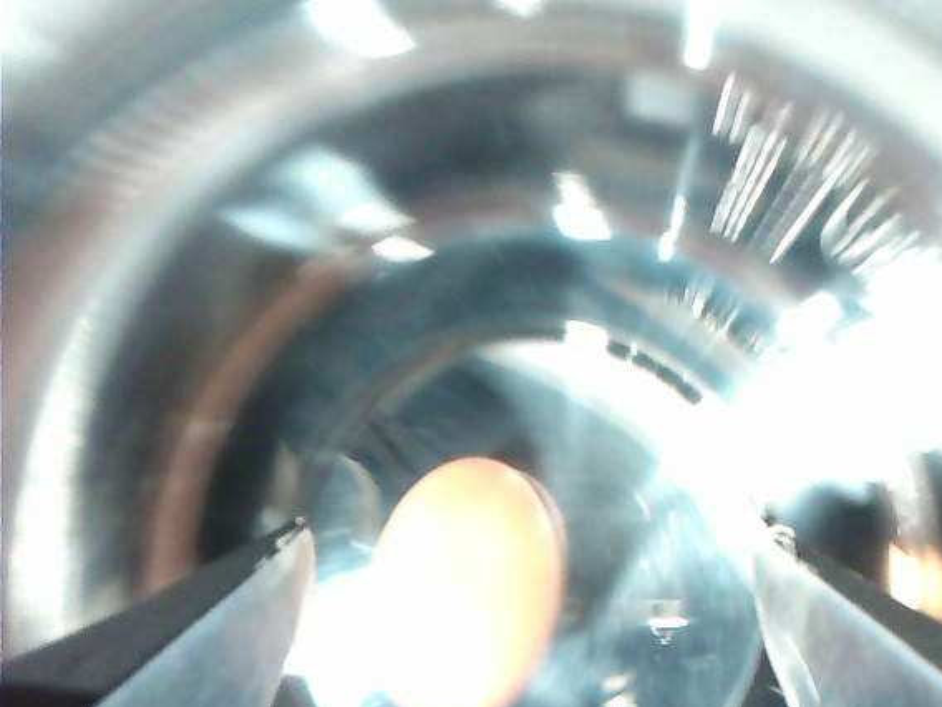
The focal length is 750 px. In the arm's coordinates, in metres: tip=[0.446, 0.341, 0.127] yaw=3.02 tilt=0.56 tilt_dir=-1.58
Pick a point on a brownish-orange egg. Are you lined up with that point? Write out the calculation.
Brownish-orange egg: at (470, 548)
Spot straight below the gripper: (560, 538)
Gap right in the image ≈ -0.027 m
Gap up in the image ≈ -0.003 m
Image right, in the arm's axes = (cos(yaw), sin(yaw)) = (cos(3.02), sin(3.02)) = (-0.993, 0.121)
Image up, in the arm's axes = (-sin(yaw), cos(yaw)) = (-0.121, -0.993)
Move = gap right * image right + gap up * image up = -0.027 * (-0.993, 0.121) + (-0.003) * (-0.121, -0.993) = (0.027, 0.000) m
New position = tip + move = (0.446, 0.341) + (0.027, 0.000) = (0.473, 0.341) m
Length of the move = sqrt(0.027^2 + 0.000^2) = 0.027 m
Lined up (within 0.02 m)? 0.027 >= 0.02, so no
